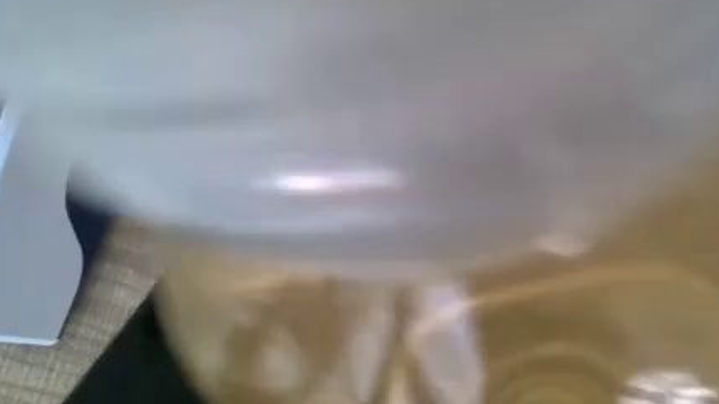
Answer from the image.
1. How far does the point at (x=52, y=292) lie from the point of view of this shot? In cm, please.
15.5cm or so.
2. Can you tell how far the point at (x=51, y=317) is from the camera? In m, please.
The camera is 0.162m from the point at (x=51, y=317).
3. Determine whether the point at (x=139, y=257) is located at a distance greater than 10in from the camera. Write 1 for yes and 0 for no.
0
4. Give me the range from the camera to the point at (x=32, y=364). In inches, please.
The point at (x=32, y=364) sits about 7.2in away.
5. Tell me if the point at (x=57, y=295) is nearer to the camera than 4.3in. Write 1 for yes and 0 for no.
0
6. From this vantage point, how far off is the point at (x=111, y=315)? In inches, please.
Close to 7.3in.
